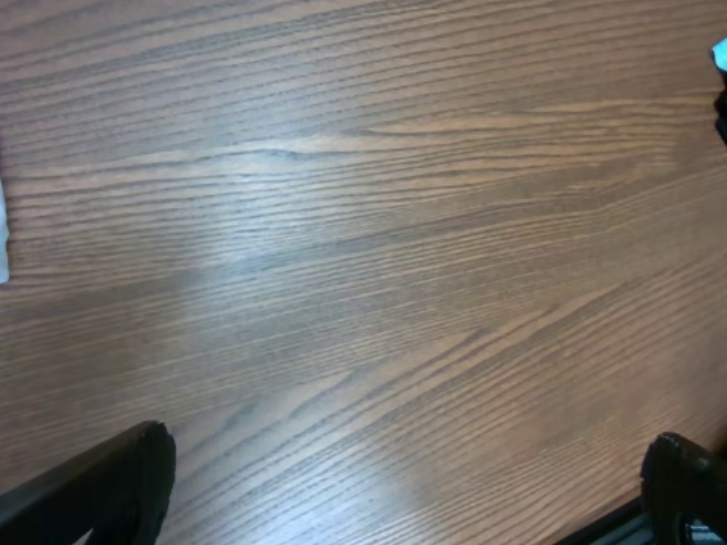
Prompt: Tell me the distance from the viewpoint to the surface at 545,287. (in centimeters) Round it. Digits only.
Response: 41

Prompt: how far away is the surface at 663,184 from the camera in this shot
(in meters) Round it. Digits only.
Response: 0.45

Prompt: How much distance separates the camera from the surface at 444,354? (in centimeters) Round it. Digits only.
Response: 38

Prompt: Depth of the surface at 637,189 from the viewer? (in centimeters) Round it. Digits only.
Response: 44

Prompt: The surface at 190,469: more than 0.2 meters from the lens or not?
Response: Yes

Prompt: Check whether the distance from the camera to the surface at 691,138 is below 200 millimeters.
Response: No

